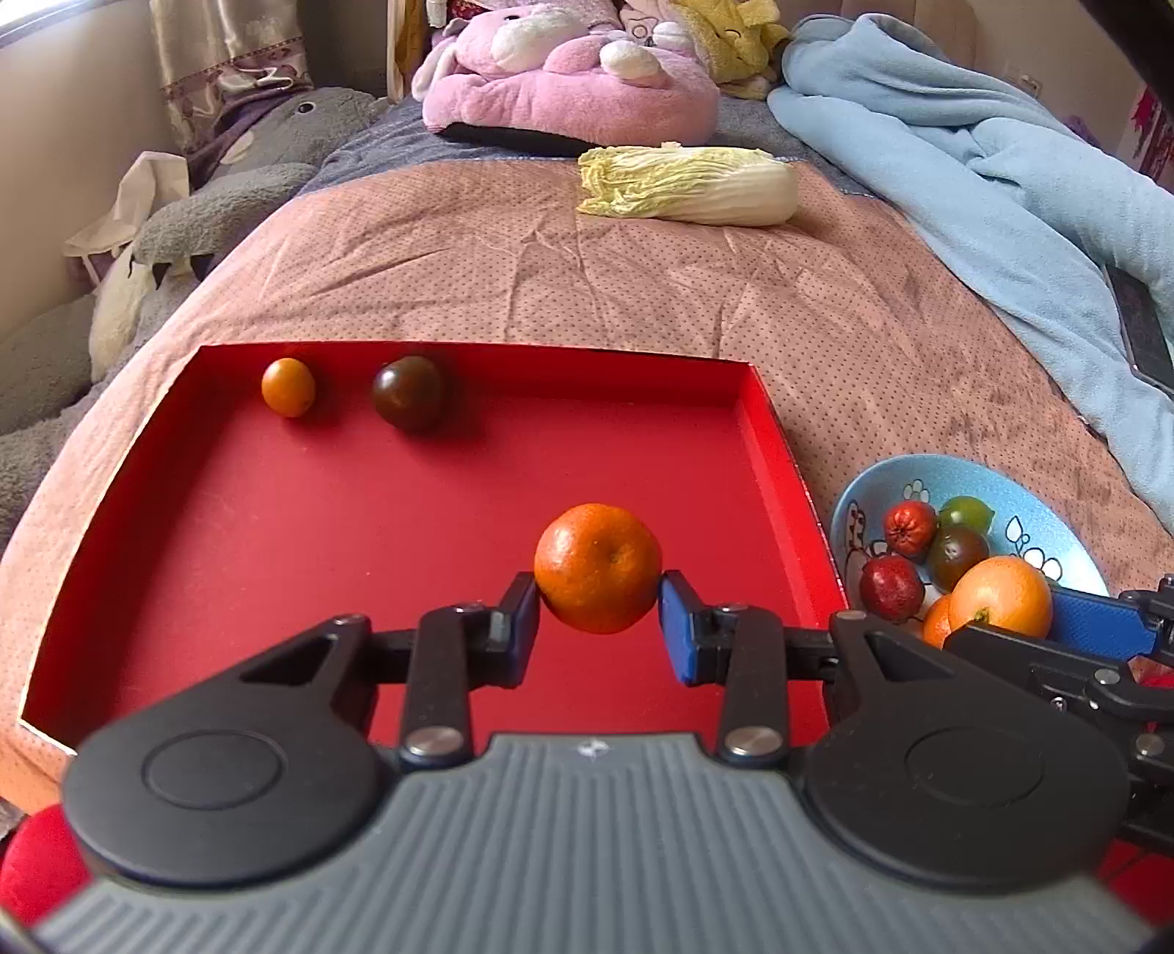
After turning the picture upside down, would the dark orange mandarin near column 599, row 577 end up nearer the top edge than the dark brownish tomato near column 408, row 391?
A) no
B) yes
B
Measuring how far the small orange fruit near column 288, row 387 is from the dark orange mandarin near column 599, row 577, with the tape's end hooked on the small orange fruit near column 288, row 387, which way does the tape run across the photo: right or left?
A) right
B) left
A
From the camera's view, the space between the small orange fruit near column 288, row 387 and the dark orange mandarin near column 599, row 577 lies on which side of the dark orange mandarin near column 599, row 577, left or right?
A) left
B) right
A
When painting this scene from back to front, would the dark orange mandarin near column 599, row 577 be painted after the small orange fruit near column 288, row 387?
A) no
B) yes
B
